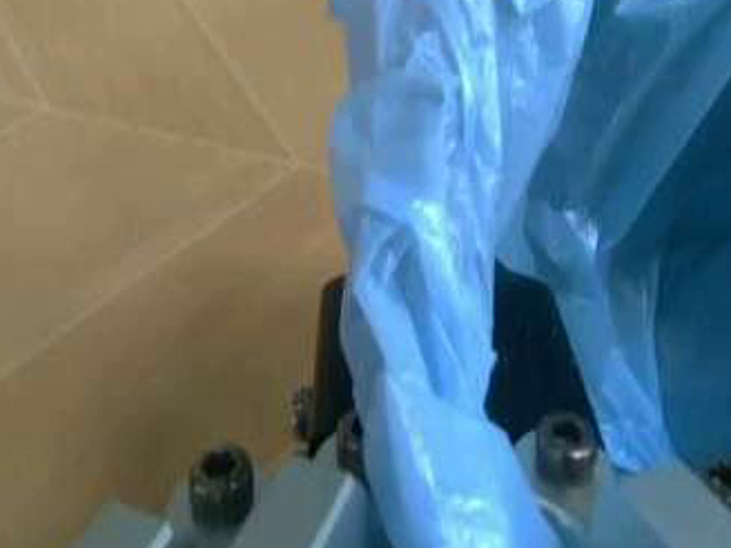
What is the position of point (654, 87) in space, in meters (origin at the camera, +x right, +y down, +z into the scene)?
(0.078, -0.038, 0.196)

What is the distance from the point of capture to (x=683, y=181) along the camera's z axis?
0.773ft

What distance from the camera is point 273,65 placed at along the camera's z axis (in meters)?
0.62

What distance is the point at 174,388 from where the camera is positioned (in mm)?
491

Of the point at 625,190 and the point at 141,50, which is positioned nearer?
the point at 625,190

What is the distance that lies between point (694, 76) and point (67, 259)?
44.4 centimetres

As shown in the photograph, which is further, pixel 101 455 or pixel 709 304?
pixel 101 455

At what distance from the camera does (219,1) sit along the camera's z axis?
0.64m

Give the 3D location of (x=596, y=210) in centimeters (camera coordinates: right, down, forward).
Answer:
(7.1, -1.5, 22.4)

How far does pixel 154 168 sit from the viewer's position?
0.56m

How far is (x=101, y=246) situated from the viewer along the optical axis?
1.723ft

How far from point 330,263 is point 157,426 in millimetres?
157

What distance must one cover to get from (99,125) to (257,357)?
7.73 inches

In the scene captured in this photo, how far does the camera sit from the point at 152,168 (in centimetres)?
56.1

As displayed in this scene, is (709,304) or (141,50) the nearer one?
(709,304)

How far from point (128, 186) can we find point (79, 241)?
0.05 meters

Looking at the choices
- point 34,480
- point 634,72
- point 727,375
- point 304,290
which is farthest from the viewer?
point 304,290

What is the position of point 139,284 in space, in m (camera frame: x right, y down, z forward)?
(-0.163, 0.005, 0.518)

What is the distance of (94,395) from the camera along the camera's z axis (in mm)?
480

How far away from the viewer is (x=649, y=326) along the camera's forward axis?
0.26 meters

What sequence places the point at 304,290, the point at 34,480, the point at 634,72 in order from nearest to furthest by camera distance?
the point at 634,72, the point at 34,480, the point at 304,290

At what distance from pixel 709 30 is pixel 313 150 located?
1.408 feet
